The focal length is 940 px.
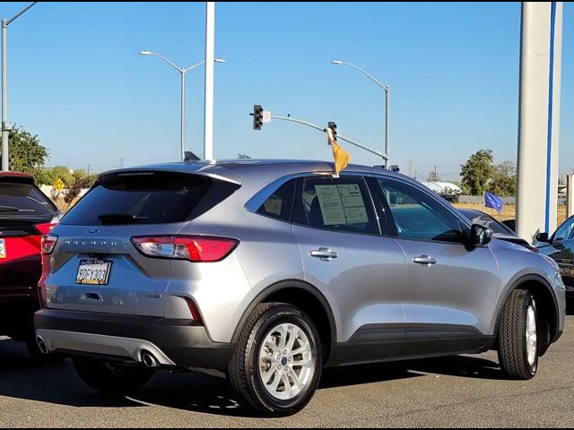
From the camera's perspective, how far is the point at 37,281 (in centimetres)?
838

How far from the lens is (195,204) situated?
6137mm

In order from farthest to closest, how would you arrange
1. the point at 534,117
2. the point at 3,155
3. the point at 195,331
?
1. the point at 3,155
2. the point at 534,117
3. the point at 195,331

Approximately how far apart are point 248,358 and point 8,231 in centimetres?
322

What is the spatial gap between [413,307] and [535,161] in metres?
13.7

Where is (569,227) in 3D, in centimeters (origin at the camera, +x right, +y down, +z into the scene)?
(409, 19, 1362)

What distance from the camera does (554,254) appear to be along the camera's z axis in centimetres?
1302

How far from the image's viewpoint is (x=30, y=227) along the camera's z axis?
8.40 m

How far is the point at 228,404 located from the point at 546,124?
1474 centimetres

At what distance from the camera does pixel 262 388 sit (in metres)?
6.09

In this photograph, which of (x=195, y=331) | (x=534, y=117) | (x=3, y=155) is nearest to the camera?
(x=195, y=331)

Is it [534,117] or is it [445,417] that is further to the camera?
[534,117]

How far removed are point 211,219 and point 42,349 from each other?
157cm

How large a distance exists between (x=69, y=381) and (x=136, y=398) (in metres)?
1.07

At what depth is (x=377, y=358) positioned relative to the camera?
6.91 meters

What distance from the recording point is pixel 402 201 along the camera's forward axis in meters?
7.40

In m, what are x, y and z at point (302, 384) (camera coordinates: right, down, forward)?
(0.11, 1.15, 6.39)

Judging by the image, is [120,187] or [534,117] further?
[534,117]

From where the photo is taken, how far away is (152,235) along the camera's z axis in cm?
595

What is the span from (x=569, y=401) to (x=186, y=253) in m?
3.16

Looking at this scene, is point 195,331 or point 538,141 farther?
point 538,141

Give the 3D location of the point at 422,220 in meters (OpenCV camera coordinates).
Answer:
(1.09, 0.05, 7.53)

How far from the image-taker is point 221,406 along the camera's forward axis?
22.0ft
